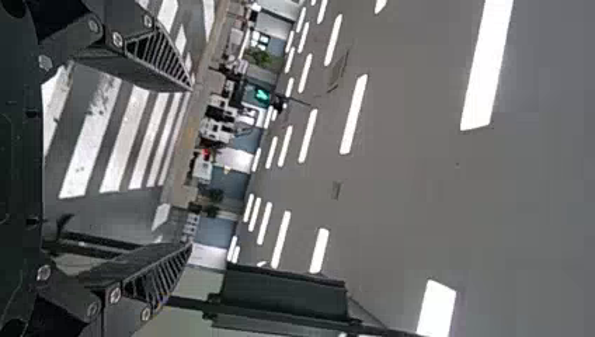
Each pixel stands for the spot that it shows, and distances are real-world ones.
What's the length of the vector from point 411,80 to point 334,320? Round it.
2.6 m
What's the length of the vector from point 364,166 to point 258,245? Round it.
5.2 m
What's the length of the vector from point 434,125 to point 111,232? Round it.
3.6 m
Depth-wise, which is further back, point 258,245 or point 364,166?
Point 258,245
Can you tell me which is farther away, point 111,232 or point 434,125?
Point 111,232
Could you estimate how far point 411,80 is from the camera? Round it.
3.2 m
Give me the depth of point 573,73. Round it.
1.7 m
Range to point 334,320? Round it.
1.6 m
